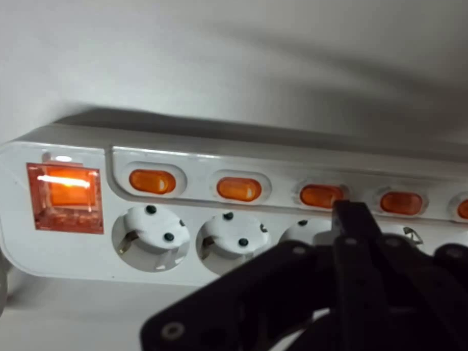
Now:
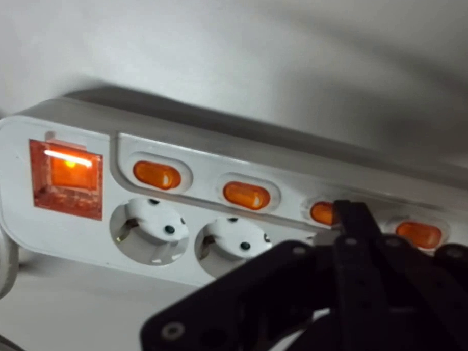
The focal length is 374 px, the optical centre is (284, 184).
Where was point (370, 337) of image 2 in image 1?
on the gripper
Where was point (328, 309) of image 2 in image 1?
on the gripper
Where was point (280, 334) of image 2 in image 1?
on the gripper
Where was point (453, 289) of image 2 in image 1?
on the gripper
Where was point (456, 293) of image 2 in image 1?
on the gripper
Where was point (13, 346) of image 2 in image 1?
out of view
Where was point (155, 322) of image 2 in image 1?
on the gripper
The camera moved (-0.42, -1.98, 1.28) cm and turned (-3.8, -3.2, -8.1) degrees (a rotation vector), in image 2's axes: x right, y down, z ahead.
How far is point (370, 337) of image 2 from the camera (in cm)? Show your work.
Same point in image 1: it moves with the camera, so can't triangulate
Depth: about 7.6 cm
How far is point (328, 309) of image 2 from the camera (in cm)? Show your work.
Same point in image 1: it moves with the camera, so can't triangulate
Depth: about 13.0 cm
